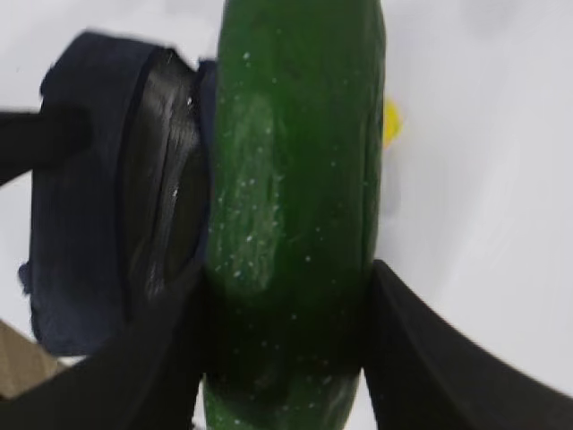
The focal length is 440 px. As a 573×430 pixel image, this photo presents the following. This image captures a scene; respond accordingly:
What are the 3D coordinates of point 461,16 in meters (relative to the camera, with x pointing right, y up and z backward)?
(0.155, 0.163, -0.398)

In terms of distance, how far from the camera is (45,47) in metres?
0.55

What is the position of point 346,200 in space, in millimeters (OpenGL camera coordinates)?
(13, 0, -100)

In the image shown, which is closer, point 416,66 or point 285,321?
point 285,321

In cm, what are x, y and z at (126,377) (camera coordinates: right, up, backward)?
(-2.5, -2.8, -6.8)

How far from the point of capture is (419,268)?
1.283 ft

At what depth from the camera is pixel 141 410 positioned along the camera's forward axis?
6.3 cm

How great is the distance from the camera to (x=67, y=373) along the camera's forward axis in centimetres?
7.0

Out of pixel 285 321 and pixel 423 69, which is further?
pixel 423 69

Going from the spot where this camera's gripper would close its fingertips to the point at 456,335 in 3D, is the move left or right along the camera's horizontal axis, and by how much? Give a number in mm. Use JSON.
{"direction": "right", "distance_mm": 32}

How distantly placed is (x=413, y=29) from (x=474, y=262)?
21.8cm

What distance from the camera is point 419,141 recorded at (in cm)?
39.8

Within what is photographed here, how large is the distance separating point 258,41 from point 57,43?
1.802 feet

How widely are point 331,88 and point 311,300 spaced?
0.05m

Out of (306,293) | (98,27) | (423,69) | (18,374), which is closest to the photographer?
(306,293)

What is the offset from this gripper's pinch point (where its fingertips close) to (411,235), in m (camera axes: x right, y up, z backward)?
(0.111, -0.007, -0.274)

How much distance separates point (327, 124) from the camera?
3.85 inches

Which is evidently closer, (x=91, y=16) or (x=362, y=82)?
(x=362, y=82)

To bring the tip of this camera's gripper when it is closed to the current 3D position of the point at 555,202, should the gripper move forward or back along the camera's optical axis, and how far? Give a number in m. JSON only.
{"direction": "forward", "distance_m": 0.241}

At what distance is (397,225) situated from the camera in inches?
15.71

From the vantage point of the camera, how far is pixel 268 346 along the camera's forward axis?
9.8 centimetres

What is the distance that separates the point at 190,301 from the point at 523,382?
2.47 inches

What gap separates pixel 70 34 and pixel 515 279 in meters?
0.56

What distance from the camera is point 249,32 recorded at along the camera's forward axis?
10.2 cm

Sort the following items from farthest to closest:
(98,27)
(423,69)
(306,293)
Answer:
(98,27) → (423,69) → (306,293)

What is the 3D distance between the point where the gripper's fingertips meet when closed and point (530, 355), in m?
0.33

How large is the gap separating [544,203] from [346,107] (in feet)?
1.08
